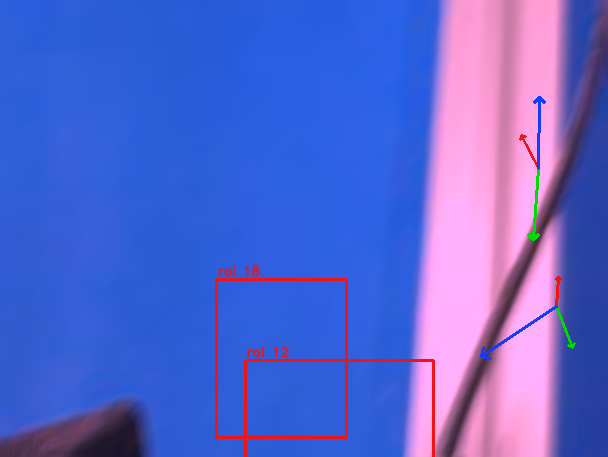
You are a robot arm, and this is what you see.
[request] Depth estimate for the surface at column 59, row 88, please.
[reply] 388 millimeters
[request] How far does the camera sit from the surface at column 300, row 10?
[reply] 399 millimeters
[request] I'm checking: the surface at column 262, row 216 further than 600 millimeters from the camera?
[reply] no
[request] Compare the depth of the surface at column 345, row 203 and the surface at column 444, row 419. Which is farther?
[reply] the surface at column 345, row 203
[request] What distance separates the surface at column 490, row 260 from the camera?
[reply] 321 millimeters
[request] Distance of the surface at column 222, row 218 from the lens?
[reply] 361 millimeters
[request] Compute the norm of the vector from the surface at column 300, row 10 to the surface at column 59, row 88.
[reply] 67 millimeters
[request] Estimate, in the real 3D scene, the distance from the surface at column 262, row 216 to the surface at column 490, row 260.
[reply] 65 millimeters
